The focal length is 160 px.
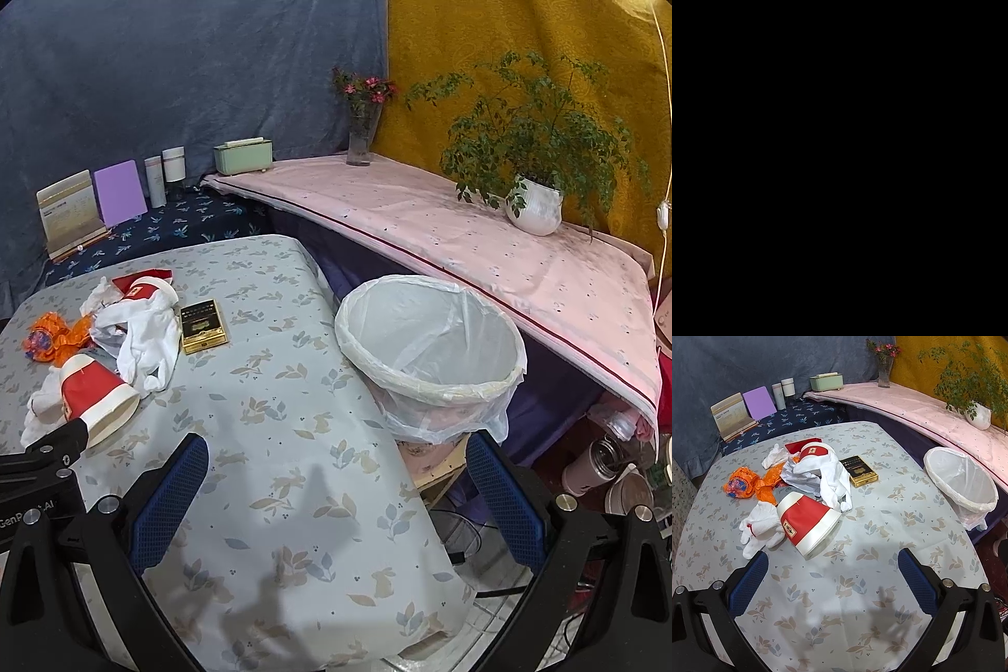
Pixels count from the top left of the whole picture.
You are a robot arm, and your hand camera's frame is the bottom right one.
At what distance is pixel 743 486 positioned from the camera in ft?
1.143

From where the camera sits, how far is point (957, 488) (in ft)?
1.490

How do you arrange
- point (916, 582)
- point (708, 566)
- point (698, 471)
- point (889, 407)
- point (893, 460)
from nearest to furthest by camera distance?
1. point (916, 582)
2. point (708, 566)
3. point (893, 460)
4. point (889, 407)
5. point (698, 471)

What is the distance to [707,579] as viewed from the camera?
0.659 ft

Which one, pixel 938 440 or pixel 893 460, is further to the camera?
pixel 938 440

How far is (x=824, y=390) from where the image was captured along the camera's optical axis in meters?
0.817

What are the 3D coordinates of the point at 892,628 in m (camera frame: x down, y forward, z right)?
(0.170, 0.160, 0.075)

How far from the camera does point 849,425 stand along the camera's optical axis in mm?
530

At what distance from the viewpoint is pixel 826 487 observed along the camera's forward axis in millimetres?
271

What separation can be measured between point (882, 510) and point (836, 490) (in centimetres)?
9.1

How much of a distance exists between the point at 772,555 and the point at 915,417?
62.3 centimetres

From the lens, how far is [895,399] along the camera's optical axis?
2.221ft

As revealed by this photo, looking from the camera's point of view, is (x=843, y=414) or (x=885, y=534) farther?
(x=843, y=414)

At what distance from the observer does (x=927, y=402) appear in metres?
0.710

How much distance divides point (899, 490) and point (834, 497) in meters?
0.141

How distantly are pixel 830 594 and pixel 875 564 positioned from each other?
0.262 ft

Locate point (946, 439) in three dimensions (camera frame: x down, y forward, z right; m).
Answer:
(-0.217, 0.415, 0.366)
